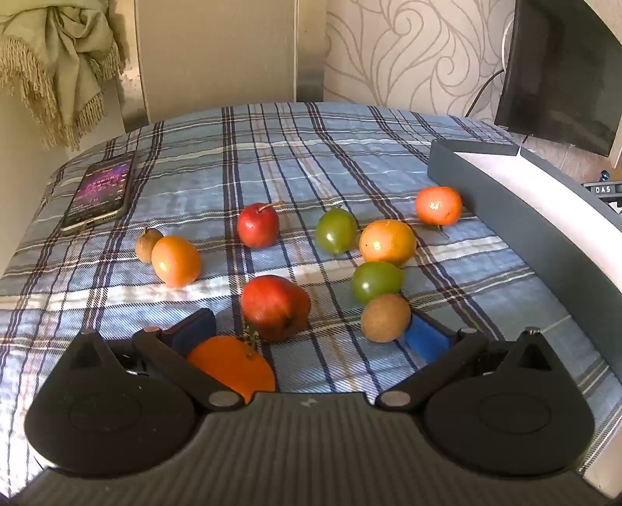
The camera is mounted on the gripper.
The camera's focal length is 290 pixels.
Input: I want to know how far the spot at pixel (323, 125) is from the camera. Roughly is fine.
Output: 40 centimetres
Input: Find the distance between the spot at pixel (255, 304) and the camera. Roughly is fine.
Output: 13 centimetres
Input: What's the distance to the spot at pixel (77, 219) from the camera position? Roughly is fine.
Output: 22 centimetres
Input: how far away is the spot at pixel (255, 304) from the spot at pixel (140, 122)
Roughly is fine.
Output: 51 centimetres
Input: Tell me how far into the scene the spot at pixel (477, 193) sits, measured from the camera. Roughly is fine.
Output: 23 centimetres
